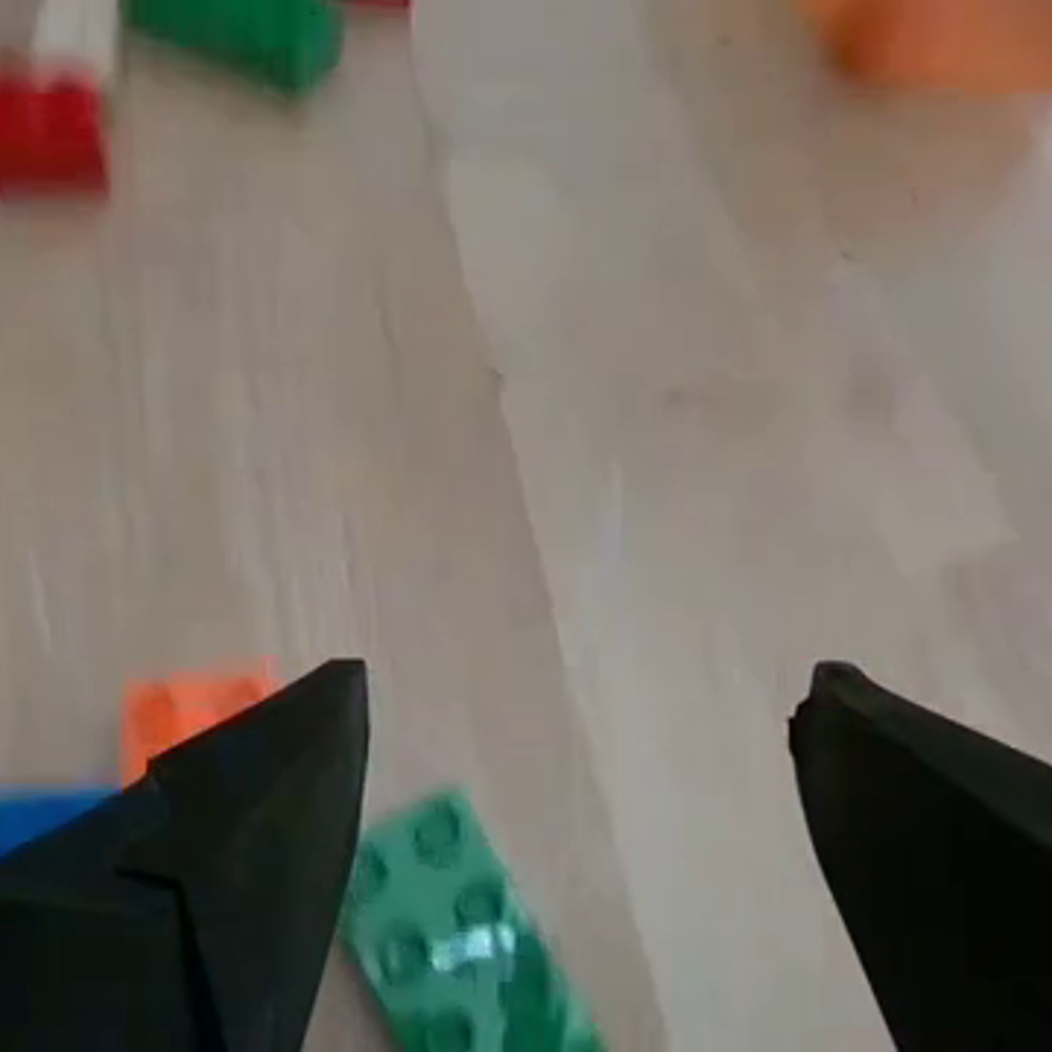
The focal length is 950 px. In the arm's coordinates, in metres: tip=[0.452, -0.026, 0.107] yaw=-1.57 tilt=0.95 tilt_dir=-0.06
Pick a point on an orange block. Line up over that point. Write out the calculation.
Orange block: pixel (182, 705)
Where the gripper would land: (511, 882)
Gap right in the image ≈ -0.066 m
Gap up in the image ≈ 0.031 m
Image right, in the arm's axes = (cos(yaw), sin(yaw)) = (cos(-1.57), sin(-1.57)) = (0.001, -1.000)
Image up, in the arm's axes = (-sin(yaw), cos(yaw)) = (1.000, 0.001)
Move = gap right × image right + gap up × image up = -0.066 × (0.001, -1.000) + 0.031 × (1.000, 0.001) = (0.031, 0.066) m
Target = tip + move = (0.452, -0.026) + (0.031, 0.066) = (0.483, 0.040) m
Length of the move = √(0.031² + 0.066²) = 0.073 m
Already lined up (within 0.02 m)? 0.073 ≥ 0.02, so no
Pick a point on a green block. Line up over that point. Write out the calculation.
Green block: pixel (469, 980)
Where the gripper would land: (511, 882)
Gap right in the image ≈ -0.007 m
Gap up in the image ≈ -0.018 m
Image right, in the arm's axes = (cos(yaw), sin(yaw)) = (cos(-1.57), sin(-1.57)) = (0.001, -1.000)
Image up, in the arm's axes = (-sin(yaw), cos(yaw)) = (1.000, 0.001)
Move = gap right × image right + gap up × image up = -0.007 × (0.001, -1.000) + (-0.018) × (1.000, 0.001) = (-0.018, 0.007) m
Target = tip + move = (0.452, -0.026) + (-0.018, 0.007) = (0.434, -0.019) m
Length of the move = √((-0.018)² + 0.007²) = 0.019 m
Already lined up (within 0.02 m)? 0.019 < 0.02, so yes
